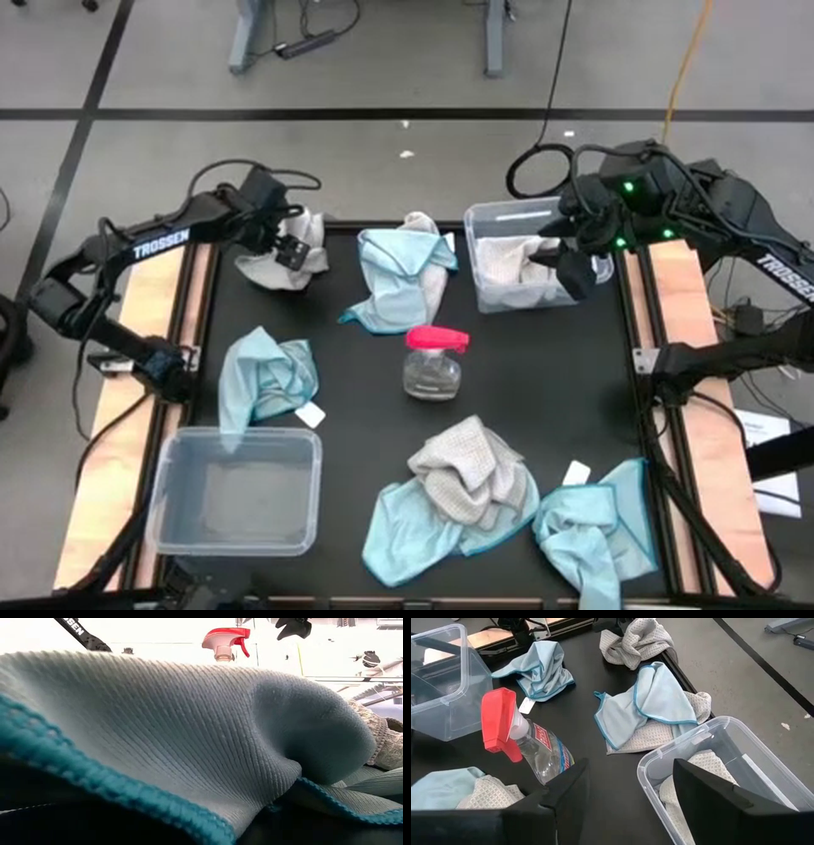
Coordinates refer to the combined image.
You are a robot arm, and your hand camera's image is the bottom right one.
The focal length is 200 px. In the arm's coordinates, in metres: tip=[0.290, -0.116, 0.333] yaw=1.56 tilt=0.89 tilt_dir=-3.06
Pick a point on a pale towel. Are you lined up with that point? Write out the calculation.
Pale towel: pixel (709, 762)
Where the gripper would land if lowered vertically: (637, 827)
Error right in the picture ≈ 0.132 m
Error up in the picture ≈ 0.093 m
Picture right, in the arm's axes = (cos(yaw), sin(yaw)) = (cos(1.56), sin(1.56)) = (0.011, 1.000)
Picture up, in the arm's axes = (-sin(yaw), cos(yaw)) = (-1.000, 0.011)
Move = error right · picture right + error up · picture up = 0.132 · (0.011, 1.000) + 0.093 · (-1.000, 0.011) = (-0.092, 0.133) m
Target = tip + move = (0.290, -0.116) + (-0.092, 0.133) = (0.198, 0.017) m
Distance to move = √((-0.092)² + 0.133²) = 0.162 m
Lined up (within 0.02 m)? 0.162 ≥ 0.02, so no
